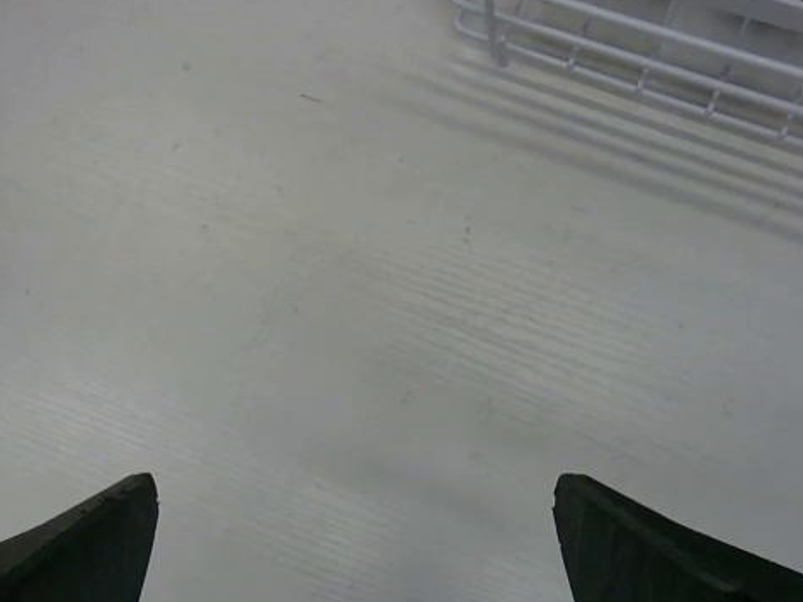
Q: Looking at this photo, what's the depth of the dish rack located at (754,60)?
A) 24.5 centimetres B) 37.6 centimetres
A: A
Q: how much left or right till im lined up with the dish rack
A) 15.0 centimetres right B) 15.0 centimetres left
A: A
